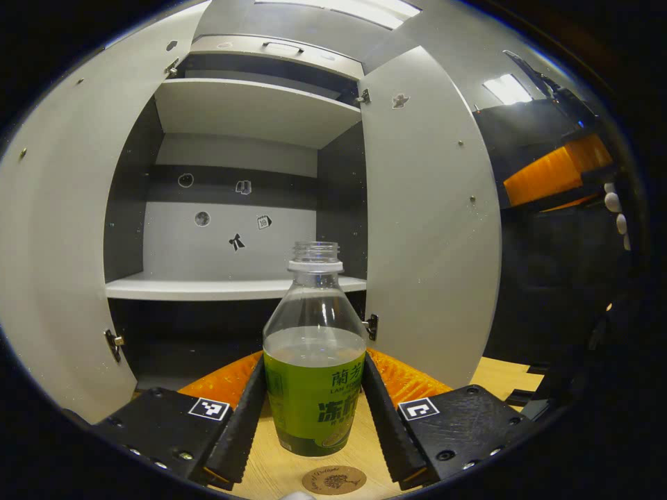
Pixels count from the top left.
**Question:** In terms of distance to the camera, which is greater: pixel x=482, y=318 or the cabinet at x=240, y=111?
**Answer:** cabinet at x=240, y=111

**Question:** Distance of pixel x=328, y=162 from camera < 110 cm?
**Answer:** Yes

**Question:** Is the bottle at x=315, y=361 nearer to the camera than pixel x=250, y=94, or the other way round?
**Answer:** bottle at x=315, y=361

**Question:** Are the camera and pixel x=398, y=92 separated by more than 20 cm?
**Answer:** Yes

